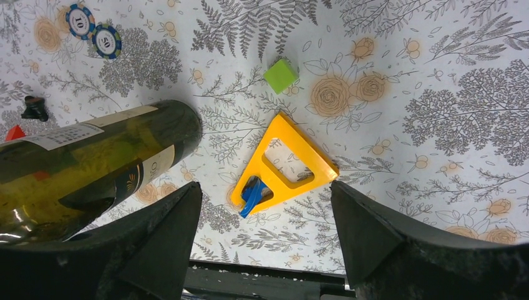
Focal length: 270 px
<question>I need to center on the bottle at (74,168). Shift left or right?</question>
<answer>left</answer>
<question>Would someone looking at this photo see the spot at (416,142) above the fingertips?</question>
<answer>yes</answer>
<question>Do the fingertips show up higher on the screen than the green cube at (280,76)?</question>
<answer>no</answer>
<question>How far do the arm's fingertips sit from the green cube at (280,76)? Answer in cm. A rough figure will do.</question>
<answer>~15 cm</answer>
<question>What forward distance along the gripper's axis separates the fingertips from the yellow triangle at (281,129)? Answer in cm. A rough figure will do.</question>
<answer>~13 cm</answer>
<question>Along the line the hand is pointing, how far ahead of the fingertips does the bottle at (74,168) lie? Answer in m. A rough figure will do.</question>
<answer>~0.02 m</answer>
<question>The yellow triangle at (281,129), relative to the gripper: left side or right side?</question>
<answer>right</answer>
